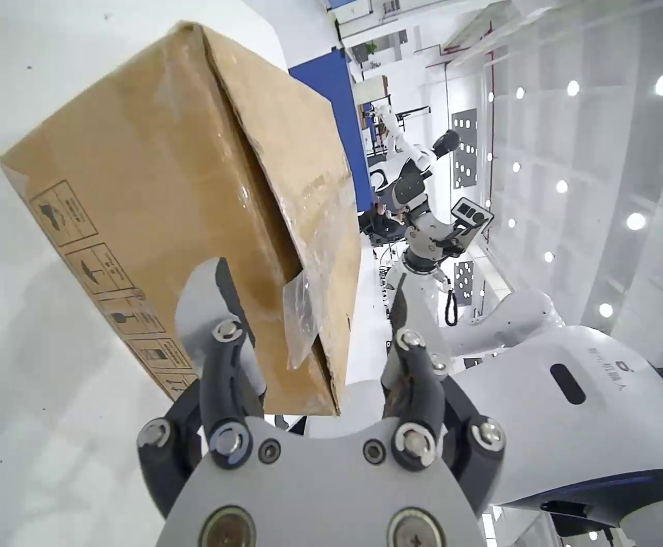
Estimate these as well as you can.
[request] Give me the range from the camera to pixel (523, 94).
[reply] 5.39 m.
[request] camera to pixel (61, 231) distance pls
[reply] 0.15 m.
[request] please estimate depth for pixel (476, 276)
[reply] 7.31 m.
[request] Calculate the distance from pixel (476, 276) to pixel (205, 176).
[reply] 8.58 m.
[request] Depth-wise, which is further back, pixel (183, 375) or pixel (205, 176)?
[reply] Pixel (183, 375).
